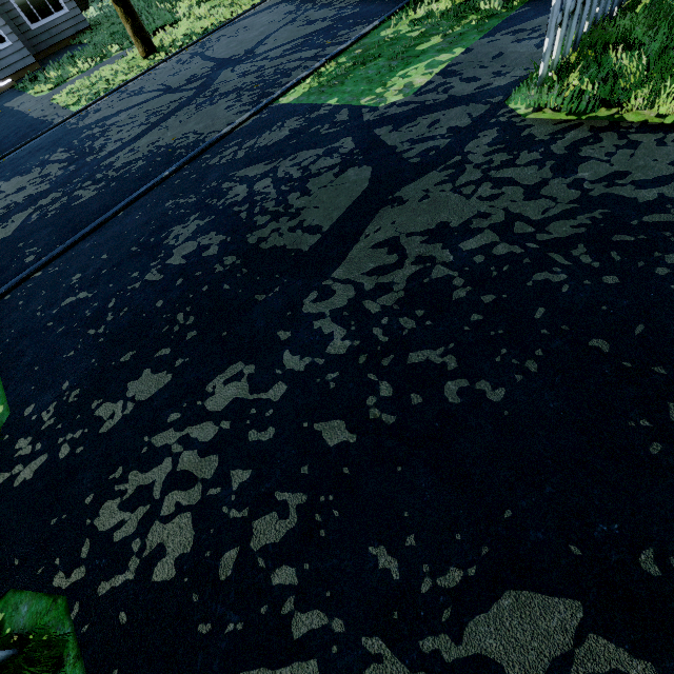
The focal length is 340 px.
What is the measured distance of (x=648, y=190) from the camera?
2441 millimetres

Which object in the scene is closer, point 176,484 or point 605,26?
point 176,484

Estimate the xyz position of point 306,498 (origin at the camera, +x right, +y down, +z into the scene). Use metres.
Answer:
(-0.17, 0.91, 1.89)

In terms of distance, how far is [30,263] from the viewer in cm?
493

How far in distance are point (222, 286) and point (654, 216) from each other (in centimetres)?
341

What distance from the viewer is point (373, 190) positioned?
11.4ft

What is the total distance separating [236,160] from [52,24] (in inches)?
830

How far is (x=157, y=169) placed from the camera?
5660 millimetres

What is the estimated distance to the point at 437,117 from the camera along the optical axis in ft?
13.0

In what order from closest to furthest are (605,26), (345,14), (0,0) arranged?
(605,26)
(345,14)
(0,0)

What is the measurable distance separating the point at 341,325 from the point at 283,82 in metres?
6.24

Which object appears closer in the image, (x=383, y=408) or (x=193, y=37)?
(x=383, y=408)

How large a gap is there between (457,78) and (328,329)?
13.4ft

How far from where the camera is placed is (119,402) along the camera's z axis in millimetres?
2742

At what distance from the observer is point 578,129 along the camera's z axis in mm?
3090

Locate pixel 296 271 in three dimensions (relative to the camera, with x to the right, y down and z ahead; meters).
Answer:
(-0.37, -0.60, 3.08)

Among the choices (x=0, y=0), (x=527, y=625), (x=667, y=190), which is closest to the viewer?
(x=527, y=625)

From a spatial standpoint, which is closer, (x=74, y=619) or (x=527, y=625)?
(x=527, y=625)

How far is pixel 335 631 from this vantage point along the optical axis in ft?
4.97

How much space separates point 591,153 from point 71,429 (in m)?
4.87

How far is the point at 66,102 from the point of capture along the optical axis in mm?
10047

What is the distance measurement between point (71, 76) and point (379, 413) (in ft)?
56.7

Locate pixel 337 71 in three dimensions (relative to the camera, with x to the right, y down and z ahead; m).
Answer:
(0.01, -4.58, 5.80)
